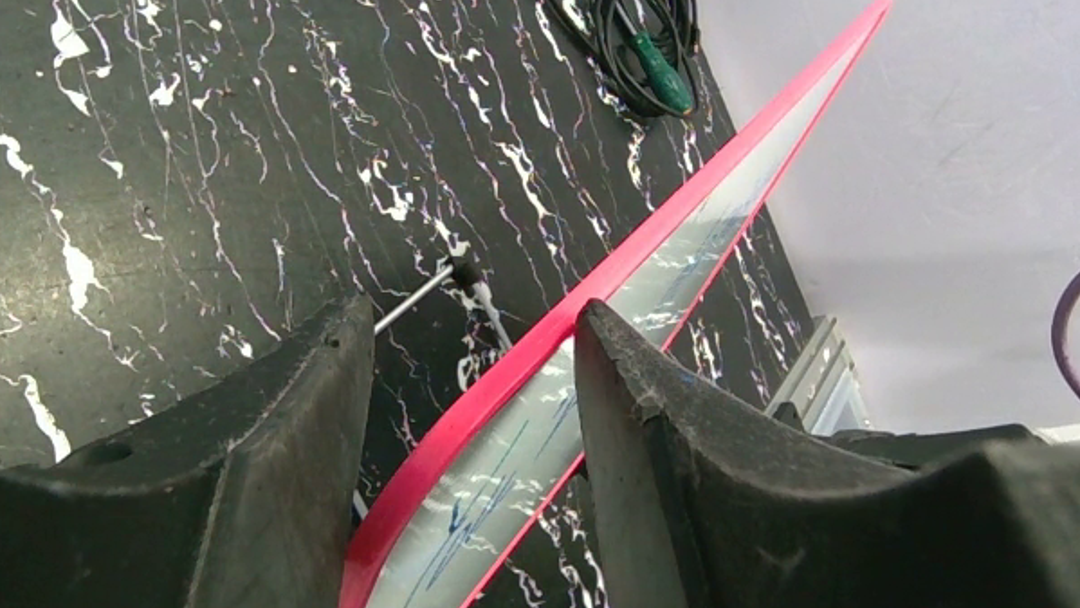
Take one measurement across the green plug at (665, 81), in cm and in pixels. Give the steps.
Real size ≈ 8.8 cm
Opposite edges: (634, 34), (686, 112)
Size in pixels = sqrt((686 - 634)^2 + (112 - 34)^2) = 94 px
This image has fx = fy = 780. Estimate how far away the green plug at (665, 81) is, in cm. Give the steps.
Depth = focal length * real size / size in pixels = 780 * 8.8 / 94 = 73.0 cm
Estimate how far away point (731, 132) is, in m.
0.87
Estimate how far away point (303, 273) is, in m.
0.41
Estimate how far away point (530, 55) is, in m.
0.62
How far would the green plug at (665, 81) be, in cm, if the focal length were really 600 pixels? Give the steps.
Depth = focal length * real size / size in pixels = 600 * 8.8 / 94 = 56.2 cm
